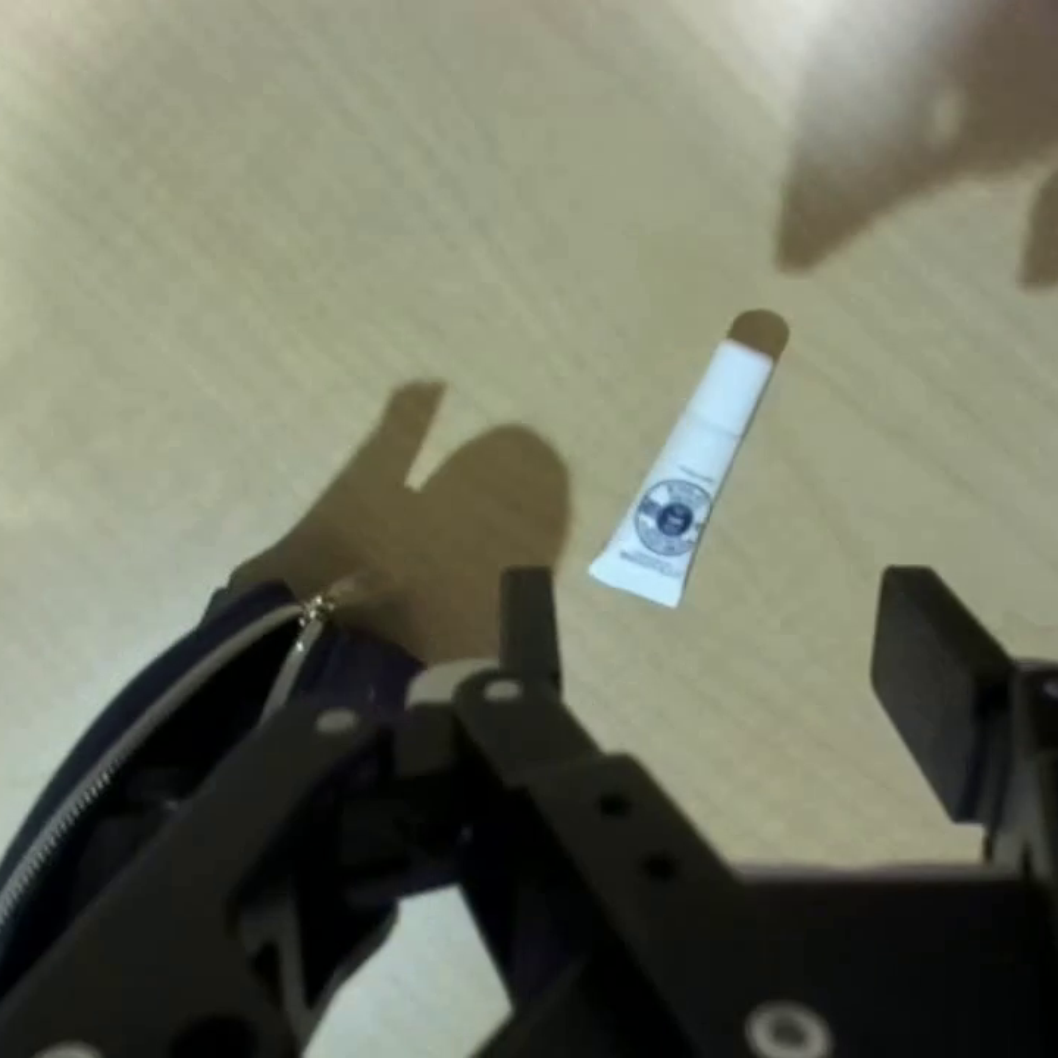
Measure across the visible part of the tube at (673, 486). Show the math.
Real span ≈ 7.0 cm
Endpoints: (631, 593), (732, 341)
Span in the image = √((732 − 631)² + (593 − 341)²) = 271 px
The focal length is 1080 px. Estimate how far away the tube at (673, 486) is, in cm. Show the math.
Distance from the camera = focal length × real span / span in the image = 1080 × 7.0 / 271 = 27.9 cm
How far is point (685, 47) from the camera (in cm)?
25.4
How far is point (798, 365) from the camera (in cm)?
26.7
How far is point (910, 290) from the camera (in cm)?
26.0
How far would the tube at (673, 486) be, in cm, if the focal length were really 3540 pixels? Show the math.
Distance from the camera = focal length × real span / span in the image = 3540 × 7.0 / 271 = 91.4 cm
